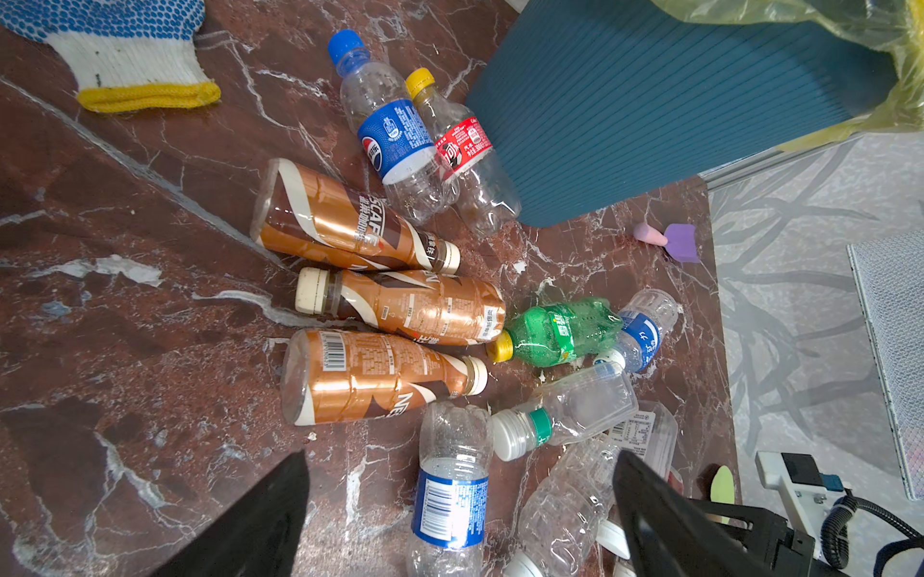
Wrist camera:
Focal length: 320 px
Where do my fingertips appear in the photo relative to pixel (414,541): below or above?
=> Above
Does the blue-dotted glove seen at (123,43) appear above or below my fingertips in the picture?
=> Above
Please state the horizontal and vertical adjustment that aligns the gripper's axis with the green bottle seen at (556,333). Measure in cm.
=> right: 10.2, then down: 9.9
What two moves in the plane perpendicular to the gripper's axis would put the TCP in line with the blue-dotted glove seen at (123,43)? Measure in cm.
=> left: 22.2, then up: 12.8
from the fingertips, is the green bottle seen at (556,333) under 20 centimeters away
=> No
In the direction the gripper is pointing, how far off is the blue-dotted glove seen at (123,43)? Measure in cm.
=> 20.4
